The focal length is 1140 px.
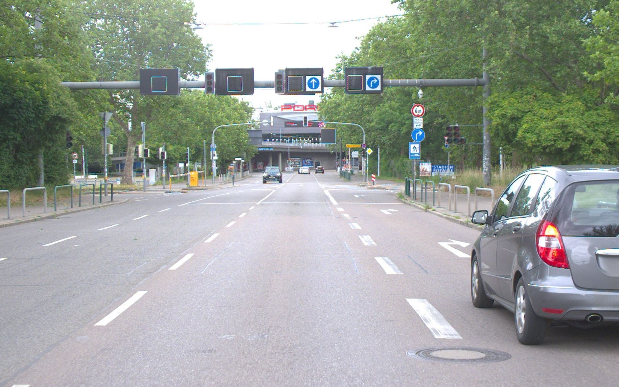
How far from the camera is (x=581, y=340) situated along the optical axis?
10.1 meters

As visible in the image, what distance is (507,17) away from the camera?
44.9 meters

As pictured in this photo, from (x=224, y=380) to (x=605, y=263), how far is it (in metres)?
3.09

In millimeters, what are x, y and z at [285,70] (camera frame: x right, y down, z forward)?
(-1140, -5728, 53708)

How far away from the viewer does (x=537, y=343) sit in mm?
9377

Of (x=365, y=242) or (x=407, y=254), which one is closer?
(x=407, y=254)

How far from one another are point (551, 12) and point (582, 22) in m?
2.32

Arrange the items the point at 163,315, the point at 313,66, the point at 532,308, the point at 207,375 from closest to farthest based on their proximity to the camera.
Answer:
the point at 207,375, the point at 532,308, the point at 163,315, the point at 313,66

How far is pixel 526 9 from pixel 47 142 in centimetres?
2191

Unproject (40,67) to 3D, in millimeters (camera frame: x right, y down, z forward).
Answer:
(-11869, -5510, 50427)

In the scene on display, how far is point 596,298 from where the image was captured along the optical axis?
8.90 meters

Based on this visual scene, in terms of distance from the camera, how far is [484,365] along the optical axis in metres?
8.89

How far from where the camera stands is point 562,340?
29.9 ft

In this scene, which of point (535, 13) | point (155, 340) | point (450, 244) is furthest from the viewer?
point (535, 13)

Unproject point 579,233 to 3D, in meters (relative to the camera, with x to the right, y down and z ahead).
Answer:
(2.13, 0.31, 9.02)

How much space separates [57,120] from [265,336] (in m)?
42.6

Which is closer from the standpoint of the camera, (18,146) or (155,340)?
(155,340)

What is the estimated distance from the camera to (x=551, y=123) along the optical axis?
43.3m

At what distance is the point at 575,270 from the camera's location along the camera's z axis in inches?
357

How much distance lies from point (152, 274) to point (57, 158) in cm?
4066

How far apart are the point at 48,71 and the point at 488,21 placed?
1812 centimetres

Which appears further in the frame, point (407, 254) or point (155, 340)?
point (407, 254)

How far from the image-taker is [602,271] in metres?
8.89
